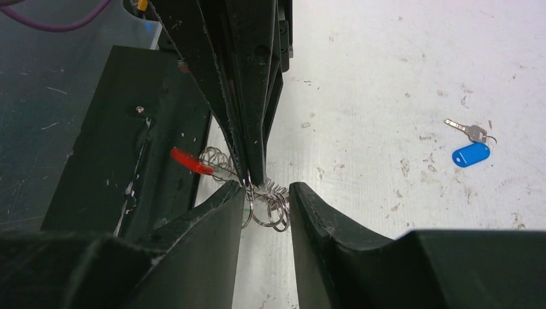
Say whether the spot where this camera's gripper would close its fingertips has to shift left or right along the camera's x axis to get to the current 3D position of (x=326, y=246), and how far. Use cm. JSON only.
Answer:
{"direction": "right", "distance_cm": 1.7}

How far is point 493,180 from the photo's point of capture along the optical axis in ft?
1.049

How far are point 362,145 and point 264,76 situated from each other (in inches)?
8.47

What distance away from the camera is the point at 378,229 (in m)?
0.287

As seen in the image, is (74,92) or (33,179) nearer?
(33,179)

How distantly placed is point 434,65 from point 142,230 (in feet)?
1.362

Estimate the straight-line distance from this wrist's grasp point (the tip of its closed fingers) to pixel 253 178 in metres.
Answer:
0.022

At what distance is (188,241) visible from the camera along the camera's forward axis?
72 millimetres

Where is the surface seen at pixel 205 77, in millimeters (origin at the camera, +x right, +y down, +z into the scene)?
(-33, -38, 140)

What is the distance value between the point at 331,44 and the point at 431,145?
18.3cm

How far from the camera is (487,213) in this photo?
0.997ft

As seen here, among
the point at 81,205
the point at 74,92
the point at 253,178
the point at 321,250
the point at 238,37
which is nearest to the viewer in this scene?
the point at 321,250

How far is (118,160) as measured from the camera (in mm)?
291

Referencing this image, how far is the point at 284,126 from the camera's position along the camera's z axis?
0.324m

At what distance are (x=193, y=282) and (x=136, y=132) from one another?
276mm

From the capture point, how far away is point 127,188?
281 millimetres

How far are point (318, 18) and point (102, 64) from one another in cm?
29.1

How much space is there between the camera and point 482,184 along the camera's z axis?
31.7 cm

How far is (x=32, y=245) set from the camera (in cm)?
3.3

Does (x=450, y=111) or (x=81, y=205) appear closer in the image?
(x=81, y=205)

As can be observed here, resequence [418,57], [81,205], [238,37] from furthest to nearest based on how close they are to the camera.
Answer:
[418,57] → [81,205] → [238,37]

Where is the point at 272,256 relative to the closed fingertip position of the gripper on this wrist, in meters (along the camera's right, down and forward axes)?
(0.005, 0.080, 0.119)

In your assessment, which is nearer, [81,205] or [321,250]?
[321,250]

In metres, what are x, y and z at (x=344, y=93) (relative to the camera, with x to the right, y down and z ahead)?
(0.092, -0.076, 0.350)

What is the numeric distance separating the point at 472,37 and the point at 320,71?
9.74 inches

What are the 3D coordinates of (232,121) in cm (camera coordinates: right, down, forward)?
(-2.1, -1.7, 15.2)

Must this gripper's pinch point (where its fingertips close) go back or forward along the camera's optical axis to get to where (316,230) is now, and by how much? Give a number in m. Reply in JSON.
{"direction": "back", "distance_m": 0.066}
